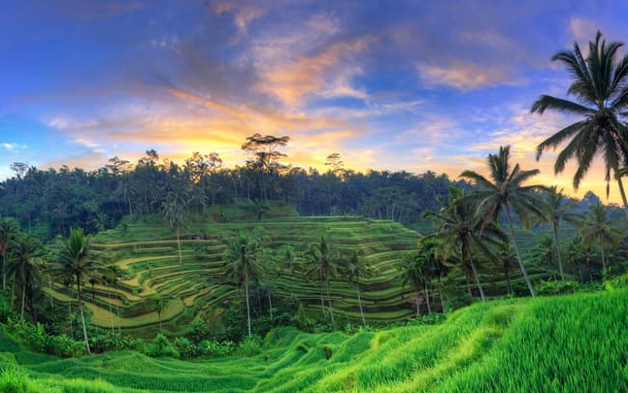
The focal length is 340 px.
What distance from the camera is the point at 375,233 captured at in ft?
234

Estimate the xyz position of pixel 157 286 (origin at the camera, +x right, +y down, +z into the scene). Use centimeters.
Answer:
(-2025, 1172, 4127)

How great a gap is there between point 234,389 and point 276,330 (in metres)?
20.3

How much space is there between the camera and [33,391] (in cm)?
540

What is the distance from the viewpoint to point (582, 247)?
5187cm

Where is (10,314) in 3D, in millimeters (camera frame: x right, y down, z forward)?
(-24987, 9734, 24802)

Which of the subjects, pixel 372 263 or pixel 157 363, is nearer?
pixel 157 363

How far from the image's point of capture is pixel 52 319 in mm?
32758

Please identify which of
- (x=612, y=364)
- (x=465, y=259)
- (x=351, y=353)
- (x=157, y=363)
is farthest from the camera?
(x=465, y=259)

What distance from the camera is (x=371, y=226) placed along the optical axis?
247 ft

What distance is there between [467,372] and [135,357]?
18813 mm

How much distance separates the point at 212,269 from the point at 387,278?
2660 cm

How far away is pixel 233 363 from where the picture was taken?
70.4 feet

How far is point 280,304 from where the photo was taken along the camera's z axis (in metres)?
43.0

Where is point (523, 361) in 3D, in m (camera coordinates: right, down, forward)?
(2.60, 2.10, 4.46)

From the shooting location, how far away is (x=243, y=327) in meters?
35.8

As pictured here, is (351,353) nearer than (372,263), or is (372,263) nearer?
(351,353)

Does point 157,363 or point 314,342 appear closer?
point 157,363

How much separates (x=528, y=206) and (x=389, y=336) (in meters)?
16.4

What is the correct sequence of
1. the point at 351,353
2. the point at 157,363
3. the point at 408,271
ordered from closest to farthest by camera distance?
the point at 351,353
the point at 157,363
the point at 408,271

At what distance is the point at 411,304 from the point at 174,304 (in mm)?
29939

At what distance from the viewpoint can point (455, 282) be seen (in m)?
46.3

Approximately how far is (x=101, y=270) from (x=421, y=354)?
80.7 ft
